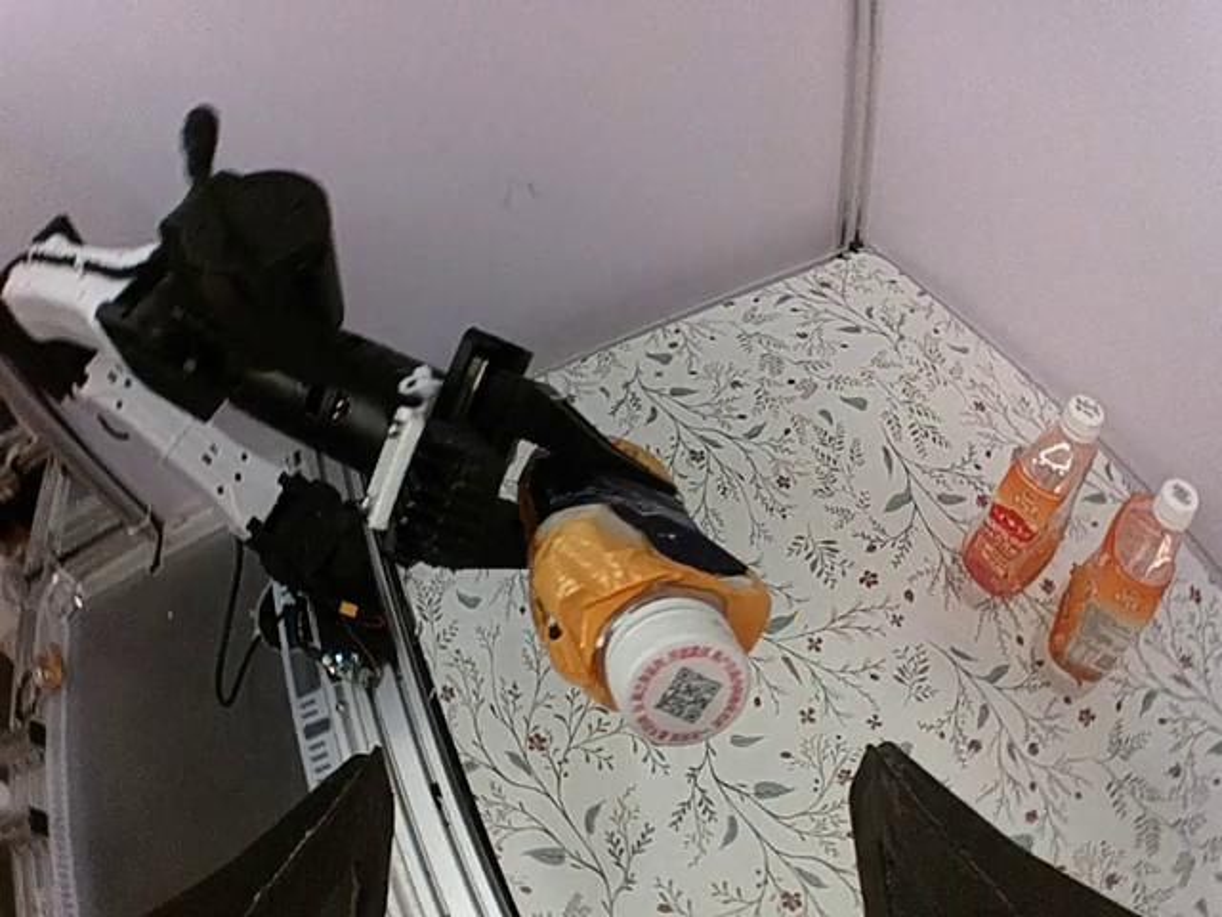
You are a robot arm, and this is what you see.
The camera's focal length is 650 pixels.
(1) is a 2 inches opening between the fingers too small for the white cap at x=676, y=667?
[A] Yes
[B] No
Solution: B
(2) For a robot that picked up the white cap at x=676, y=667, which way would it carry it to reach the bottle at x=1007, y=553, left or right in the frame?
[A] left
[B] right
Solution: B
(3) Is the bottle at x=1007, y=553 a place that the white cap at x=676, y=667 reaches by moving closer to the camera or farther from the camera?
[A] closer
[B] farther
Solution: B
